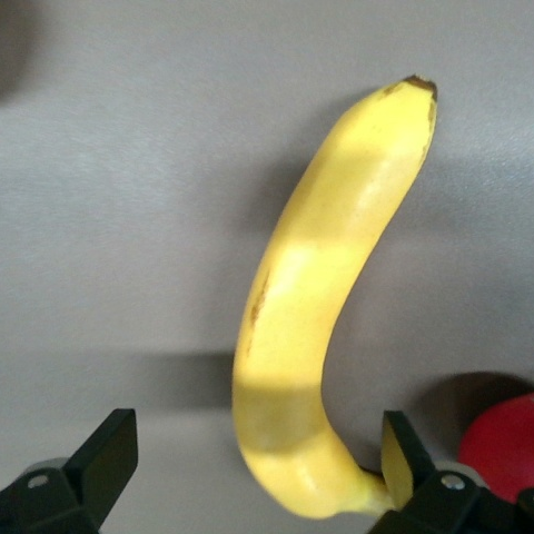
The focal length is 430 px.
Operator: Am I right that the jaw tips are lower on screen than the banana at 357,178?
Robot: yes
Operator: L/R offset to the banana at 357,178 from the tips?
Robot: right 0.035 metres
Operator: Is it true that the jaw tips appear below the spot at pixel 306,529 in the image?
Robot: no
